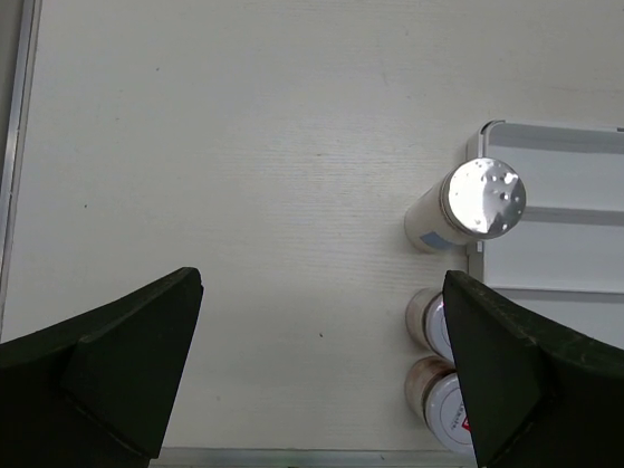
the bottle at pixel (x=426, y=326) lateral position vs fingertips (metres; count right as positive): 0.080
the short silver-lidded jar at pixel (x=476, y=203) horizontal side vs hand: right
TCP to the short silver-lidded jar at pixel (x=476, y=203) along tool axis (metres): 0.128
